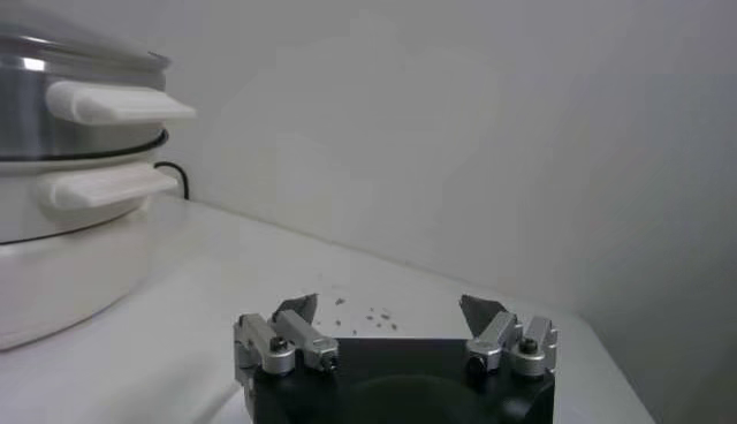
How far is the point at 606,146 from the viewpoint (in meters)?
0.48

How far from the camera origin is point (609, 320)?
1.785 feet

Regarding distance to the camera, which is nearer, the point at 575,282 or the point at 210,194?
the point at 575,282

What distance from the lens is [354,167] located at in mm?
557

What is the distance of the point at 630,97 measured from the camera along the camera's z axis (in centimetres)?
46.0

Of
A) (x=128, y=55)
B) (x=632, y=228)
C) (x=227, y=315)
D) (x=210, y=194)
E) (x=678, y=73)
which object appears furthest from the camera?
(x=210, y=194)

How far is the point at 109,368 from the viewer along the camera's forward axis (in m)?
0.28

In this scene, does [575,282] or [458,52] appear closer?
[458,52]

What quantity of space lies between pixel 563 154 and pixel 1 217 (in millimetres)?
555

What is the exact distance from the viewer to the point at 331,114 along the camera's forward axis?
1.781 ft

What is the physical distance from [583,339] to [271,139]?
1.703 ft

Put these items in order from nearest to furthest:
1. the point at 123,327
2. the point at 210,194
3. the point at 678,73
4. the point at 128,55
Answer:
the point at 128,55 < the point at 123,327 < the point at 678,73 < the point at 210,194

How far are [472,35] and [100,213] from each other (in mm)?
449

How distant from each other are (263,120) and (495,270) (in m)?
0.41

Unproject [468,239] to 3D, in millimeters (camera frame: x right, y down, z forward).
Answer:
(140, 37, 552)

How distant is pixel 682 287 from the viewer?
511 millimetres

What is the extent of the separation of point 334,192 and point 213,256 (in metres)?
0.19

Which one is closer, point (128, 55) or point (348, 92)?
point (128, 55)

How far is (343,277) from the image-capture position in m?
0.50

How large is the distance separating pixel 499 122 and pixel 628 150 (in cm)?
16.4

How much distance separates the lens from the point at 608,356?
467 mm

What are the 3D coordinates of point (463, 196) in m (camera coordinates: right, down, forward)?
(0.129, -0.024, 0.537)

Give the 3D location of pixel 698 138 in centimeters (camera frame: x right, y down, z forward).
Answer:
(39.9, -9.2, 45.8)
